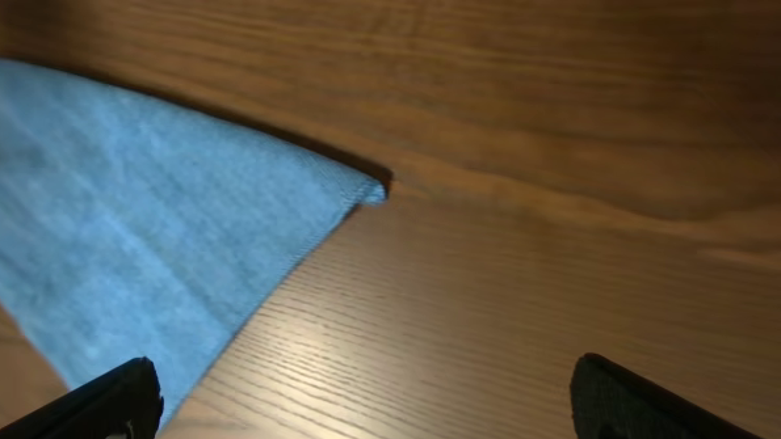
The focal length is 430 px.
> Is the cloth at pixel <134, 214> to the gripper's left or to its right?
Left
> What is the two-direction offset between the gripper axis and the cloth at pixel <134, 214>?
Left 15.7 centimetres / down 3.9 centimetres
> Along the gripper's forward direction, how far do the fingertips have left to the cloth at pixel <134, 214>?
About 20.3 centimetres
